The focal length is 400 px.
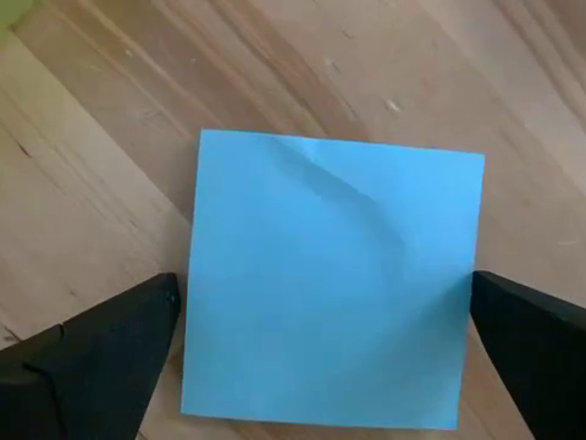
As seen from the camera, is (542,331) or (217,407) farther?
(217,407)

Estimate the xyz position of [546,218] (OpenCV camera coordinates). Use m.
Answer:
(0.074, -0.001, 0.117)

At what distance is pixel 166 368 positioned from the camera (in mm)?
111

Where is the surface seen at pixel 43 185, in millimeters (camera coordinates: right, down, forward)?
(-67, -9, 106)

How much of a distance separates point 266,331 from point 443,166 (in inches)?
2.51

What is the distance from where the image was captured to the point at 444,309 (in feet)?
0.351

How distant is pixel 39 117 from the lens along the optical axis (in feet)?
0.344

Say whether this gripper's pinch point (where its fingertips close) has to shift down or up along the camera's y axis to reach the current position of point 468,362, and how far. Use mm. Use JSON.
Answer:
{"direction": "down", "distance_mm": 23}

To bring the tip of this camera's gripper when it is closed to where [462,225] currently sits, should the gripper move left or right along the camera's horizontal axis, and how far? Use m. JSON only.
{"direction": "right", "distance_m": 0.036}

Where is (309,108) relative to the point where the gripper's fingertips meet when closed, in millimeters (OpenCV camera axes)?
(-5, -50, 1)

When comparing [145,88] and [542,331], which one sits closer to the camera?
[542,331]

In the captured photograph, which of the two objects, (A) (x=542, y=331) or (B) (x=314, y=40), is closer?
(A) (x=542, y=331)

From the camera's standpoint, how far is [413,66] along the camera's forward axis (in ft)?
0.365

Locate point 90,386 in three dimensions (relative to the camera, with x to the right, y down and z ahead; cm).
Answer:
(-3.5, 2.9, 6.8)

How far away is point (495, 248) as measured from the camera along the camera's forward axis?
0.116m

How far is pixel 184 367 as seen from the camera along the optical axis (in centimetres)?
10.2

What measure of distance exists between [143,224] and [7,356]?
5.1cm

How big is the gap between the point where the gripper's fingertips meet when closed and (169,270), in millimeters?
44

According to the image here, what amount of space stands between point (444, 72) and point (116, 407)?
0.115m

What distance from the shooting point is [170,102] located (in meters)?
0.107

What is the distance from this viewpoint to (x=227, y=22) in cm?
10.7

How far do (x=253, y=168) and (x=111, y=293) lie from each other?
0.052 m

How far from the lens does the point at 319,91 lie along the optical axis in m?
0.110
